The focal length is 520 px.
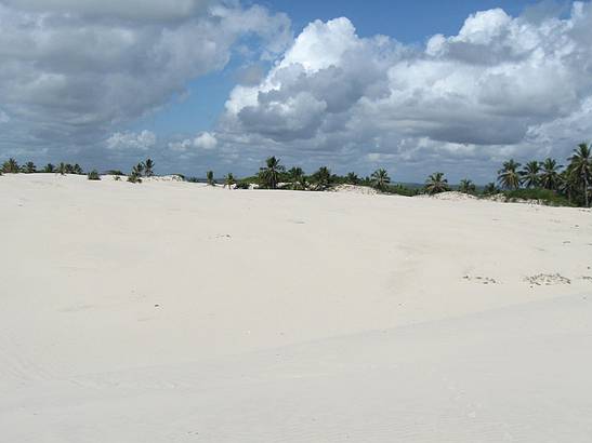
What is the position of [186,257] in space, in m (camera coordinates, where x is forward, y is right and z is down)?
(14.26, -2.97, 0.99)

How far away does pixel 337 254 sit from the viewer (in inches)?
628

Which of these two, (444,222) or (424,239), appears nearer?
(424,239)

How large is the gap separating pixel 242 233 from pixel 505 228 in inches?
474

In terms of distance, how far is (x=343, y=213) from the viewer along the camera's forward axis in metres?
25.6

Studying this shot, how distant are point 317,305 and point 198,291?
8.71 ft

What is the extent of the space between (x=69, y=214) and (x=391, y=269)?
11886mm

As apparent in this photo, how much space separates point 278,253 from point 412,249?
478 centimetres

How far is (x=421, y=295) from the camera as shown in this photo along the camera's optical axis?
39.9 ft

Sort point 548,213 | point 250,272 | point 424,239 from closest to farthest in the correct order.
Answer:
1. point 250,272
2. point 424,239
3. point 548,213

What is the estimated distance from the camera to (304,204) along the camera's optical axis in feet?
97.2

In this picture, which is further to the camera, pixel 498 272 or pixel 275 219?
pixel 275 219

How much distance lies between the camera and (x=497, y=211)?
3163 cm

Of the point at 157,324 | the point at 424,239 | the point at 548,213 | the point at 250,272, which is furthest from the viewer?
the point at 548,213

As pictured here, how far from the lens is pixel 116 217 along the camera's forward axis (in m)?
19.1

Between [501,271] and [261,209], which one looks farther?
[261,209]

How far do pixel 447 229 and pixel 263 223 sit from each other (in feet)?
25.1

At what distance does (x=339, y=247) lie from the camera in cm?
1683

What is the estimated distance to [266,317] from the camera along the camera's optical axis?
10161mm

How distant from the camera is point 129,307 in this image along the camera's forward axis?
33.7ft

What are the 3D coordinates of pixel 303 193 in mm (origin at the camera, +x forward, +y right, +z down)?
(40062, 588, -2121)

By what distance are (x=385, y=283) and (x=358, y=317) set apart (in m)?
2.87

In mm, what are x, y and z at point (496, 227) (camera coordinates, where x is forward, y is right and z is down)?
(22853, 8869, 263)
